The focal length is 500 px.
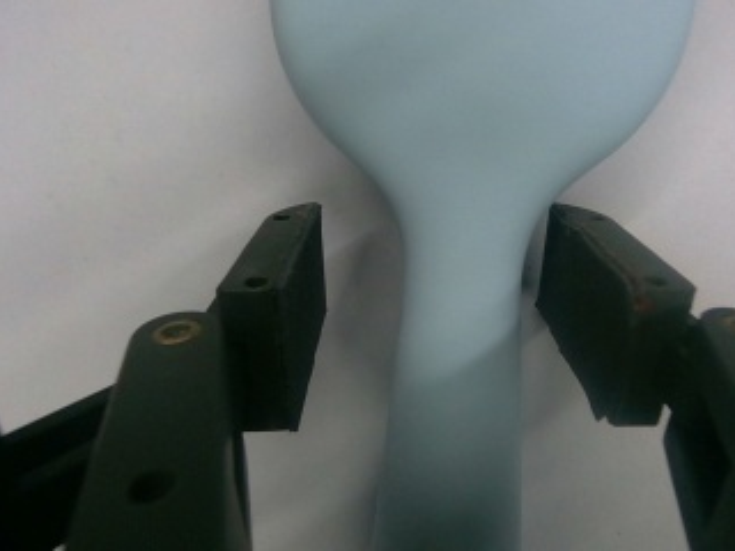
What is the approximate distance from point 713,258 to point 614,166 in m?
0.030

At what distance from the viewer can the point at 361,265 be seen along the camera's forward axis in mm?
115

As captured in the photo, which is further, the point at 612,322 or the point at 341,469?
the point at 341,469

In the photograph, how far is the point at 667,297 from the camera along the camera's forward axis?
0.062m

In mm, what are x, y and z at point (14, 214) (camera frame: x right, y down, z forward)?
(-86, -15, 129)

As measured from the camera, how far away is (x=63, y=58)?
0.131 metres

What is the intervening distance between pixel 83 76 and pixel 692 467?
0.493ft

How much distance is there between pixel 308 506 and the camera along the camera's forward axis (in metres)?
0.112

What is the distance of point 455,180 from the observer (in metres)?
0.076

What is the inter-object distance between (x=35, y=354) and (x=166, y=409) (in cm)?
9.1

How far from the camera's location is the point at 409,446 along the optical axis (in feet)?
0.260

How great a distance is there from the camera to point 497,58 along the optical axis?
7.2 centimetres

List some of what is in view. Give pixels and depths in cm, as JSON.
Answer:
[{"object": "pale blue plastic hairbrush", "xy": [460, 173], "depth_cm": 7.6}]

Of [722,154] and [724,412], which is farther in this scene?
[722,154]

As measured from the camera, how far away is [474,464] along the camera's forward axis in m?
0.076

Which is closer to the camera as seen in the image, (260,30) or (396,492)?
(396,492)

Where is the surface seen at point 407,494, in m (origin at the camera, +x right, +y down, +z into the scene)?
(0.006, 0.035, 0.078)

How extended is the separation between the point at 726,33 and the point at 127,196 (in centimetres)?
14.6
